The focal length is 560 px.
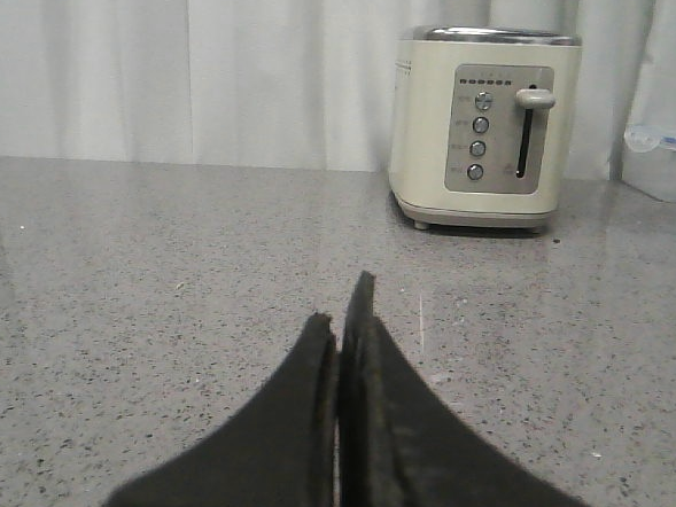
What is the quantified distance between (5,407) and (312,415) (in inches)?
9.97

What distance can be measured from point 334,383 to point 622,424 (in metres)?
0.222

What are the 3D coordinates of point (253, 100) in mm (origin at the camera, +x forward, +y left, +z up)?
(721, 109, 196)

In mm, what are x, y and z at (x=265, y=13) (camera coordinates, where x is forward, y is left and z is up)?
(680, 88, 292)

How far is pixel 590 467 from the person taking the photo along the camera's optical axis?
0.243 meters

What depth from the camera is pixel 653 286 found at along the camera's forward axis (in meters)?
0.423

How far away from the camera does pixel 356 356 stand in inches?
4.11

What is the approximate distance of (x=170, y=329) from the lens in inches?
13.51

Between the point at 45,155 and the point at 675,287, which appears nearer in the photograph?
the point at 675,287

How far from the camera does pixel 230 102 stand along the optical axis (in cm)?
72.2

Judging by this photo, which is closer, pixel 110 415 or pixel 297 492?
pixel 297 492

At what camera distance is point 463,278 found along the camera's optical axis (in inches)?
16.84

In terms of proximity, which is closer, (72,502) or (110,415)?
(72,502)

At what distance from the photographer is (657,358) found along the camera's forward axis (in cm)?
32.6

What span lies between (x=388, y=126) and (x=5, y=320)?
0.512m

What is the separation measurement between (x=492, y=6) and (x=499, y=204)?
1.011ft

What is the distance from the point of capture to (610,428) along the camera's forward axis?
0.267 metres

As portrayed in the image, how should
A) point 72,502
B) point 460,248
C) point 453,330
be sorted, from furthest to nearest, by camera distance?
point 460,248 > point 453,330 > point 72,502

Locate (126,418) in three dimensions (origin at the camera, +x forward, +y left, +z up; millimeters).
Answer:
(266, 96, -75)

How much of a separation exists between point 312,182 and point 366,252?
0.803 ft

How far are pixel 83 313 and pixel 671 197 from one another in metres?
0.630

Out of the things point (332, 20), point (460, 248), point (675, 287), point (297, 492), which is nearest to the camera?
point (297, 492)

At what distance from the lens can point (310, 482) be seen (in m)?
0.060
